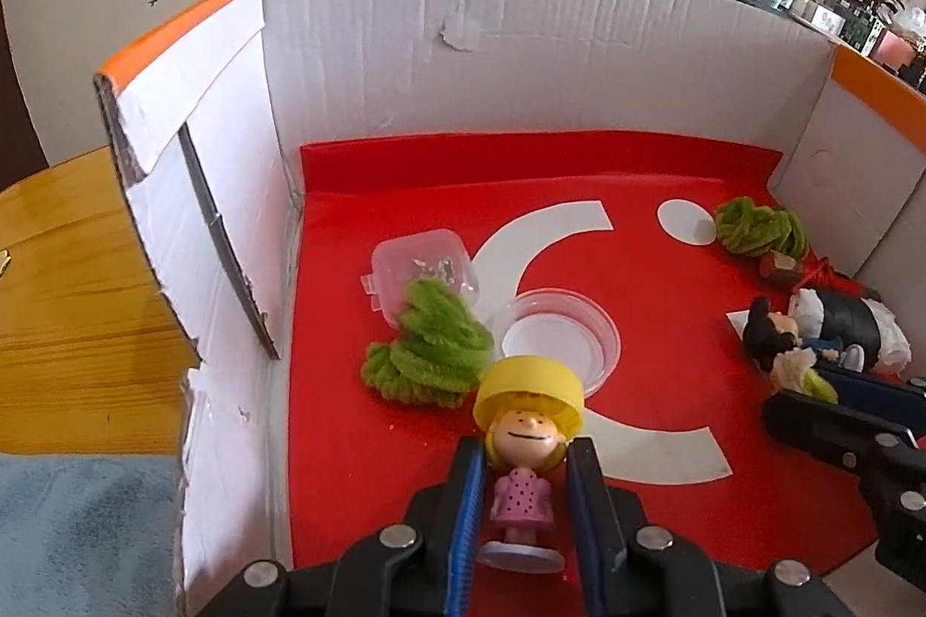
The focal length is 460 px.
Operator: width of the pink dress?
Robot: It measures about 1.4 cm.
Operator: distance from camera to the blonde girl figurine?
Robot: Around 11.8 cm.
